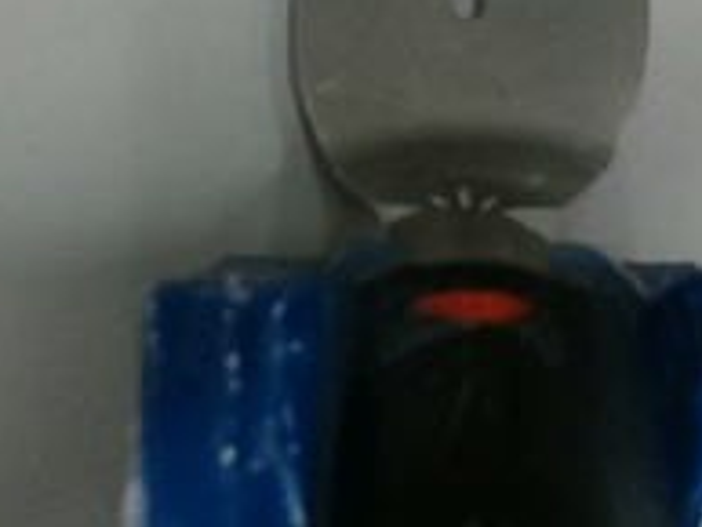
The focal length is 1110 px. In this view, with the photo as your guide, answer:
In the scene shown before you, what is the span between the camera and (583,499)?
3.06 inches

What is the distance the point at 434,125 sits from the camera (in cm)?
12.6

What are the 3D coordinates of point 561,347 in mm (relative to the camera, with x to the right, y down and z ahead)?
(16, 6, 86)

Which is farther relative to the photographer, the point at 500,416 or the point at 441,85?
the point at 441,85

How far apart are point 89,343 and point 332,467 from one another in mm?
53

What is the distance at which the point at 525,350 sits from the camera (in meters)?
0.09

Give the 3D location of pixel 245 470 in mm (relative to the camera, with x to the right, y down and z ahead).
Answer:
(-7, 14, 77)

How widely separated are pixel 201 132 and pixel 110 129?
0.01 metres

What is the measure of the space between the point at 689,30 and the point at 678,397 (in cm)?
6.9

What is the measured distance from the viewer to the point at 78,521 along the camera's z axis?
0.12m

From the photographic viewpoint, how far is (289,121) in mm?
133

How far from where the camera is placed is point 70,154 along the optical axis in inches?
5.26

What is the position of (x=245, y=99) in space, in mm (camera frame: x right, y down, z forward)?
(-13, -20, 134)

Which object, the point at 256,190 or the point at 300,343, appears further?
the point at 256,190

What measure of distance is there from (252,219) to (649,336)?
0.188 feet

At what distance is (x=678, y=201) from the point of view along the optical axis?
129 mm

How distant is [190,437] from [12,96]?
0.241ft

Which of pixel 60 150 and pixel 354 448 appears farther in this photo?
pixel 60 150

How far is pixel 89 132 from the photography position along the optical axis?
134 millimetres

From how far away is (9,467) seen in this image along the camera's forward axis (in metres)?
0.12
